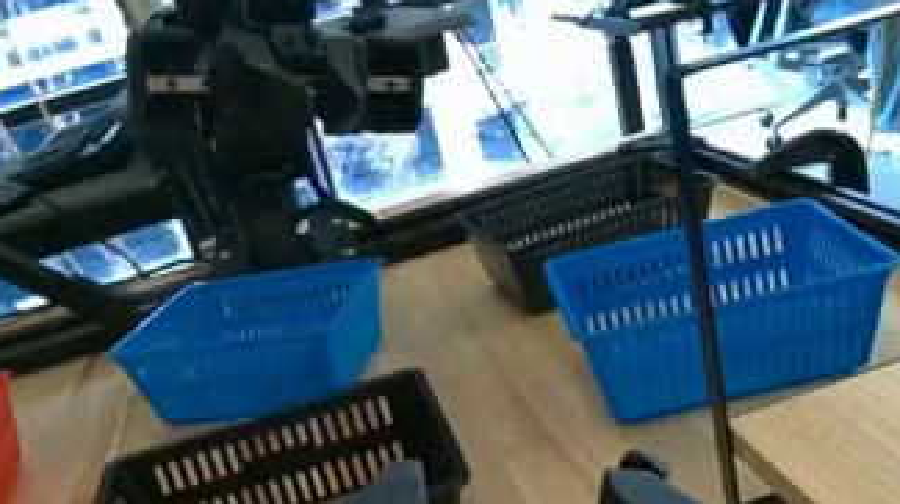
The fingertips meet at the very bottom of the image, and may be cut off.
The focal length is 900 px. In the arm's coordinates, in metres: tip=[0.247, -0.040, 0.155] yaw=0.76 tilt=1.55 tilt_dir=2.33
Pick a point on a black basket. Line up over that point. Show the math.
Black basket: pixel (209, 502)
Going straight down, the gripper lands: below the picture
Gap right in the picture ≈ -0.153 m
Gap up in the picture ≈ 0.278 m
Picture right, in the arm's axes = (cos(yaw), sin(yaw)) = (cos(0.76), sin(0.76)) = (0.725, 0.689)
Picture up, in the arm's axes = (-sin(yaw), cos(yaw)) = (-0.689, 0.725)
Move = gap right × picture right + gap up × picture up = -0.153 × (0.725, 0.689) + 0.278 × (-0.689, 0.725) = (-0.302, 0.096) m
Target = tip + move = (0.247, -0.040) + (-0.302, 0.096) = (-0.055, 0.056) m
Distance to move = √((-0.302)² + 0.096²) = 0.317 m
Lined up to begin with (within 0.02 m)? 0.317 ≥ 0.02, so no
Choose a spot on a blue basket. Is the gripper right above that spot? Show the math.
Blue basket: pixel (812, 342)
Going straight down, the gripper lands: below the picture
Gap right in the picture ≈ 0.146 m
Gap up in the picture ≈ 0.303 m
Picture right, in the arm's axes = (cos(yaw), sin(yaw)) = (cos(0.76), sin(0.76)) = (0.725, 0.689)
Picture up, in the arm's axes = (-sin(yaw), cos(yaw)) = (-0.689, 0.725)
Move = gap right × picture right + gap up × picture up = 0.146 × (0.725, 0.689) + 0.303 × (-0.689, 0.725) = (-0.103, 0.320) m
Target = tip + move = (0.247, -0.040) + (-0.103, 0.320) = (0.144, 0.280) m
Distance to move = √((-0.103)² + 0.320²) = 0.336 m
Lined up (within 0.02 m)? 0.336 ≥ 0.02, so no
